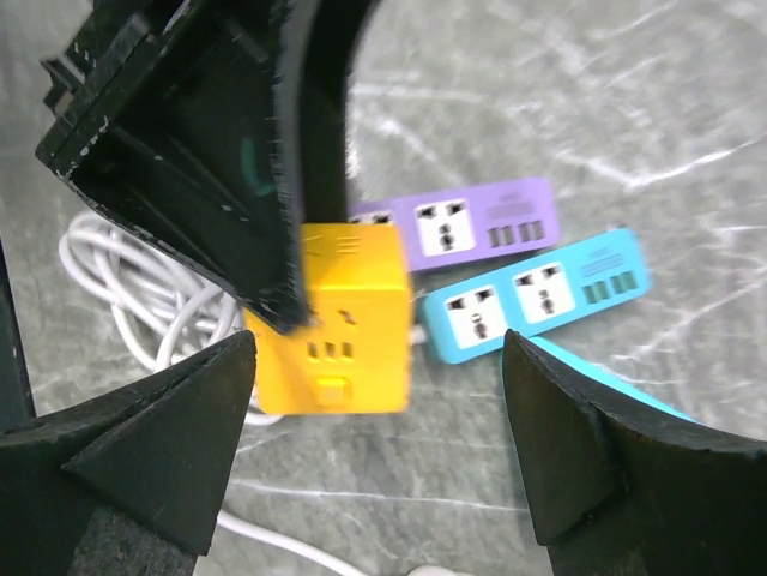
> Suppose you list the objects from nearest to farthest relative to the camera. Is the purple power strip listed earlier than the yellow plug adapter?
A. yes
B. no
B
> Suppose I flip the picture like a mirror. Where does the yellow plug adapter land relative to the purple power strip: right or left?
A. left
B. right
B
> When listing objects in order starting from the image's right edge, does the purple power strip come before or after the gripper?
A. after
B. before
B
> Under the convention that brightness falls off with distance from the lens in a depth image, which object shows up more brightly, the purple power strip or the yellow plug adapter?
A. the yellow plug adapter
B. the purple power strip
A
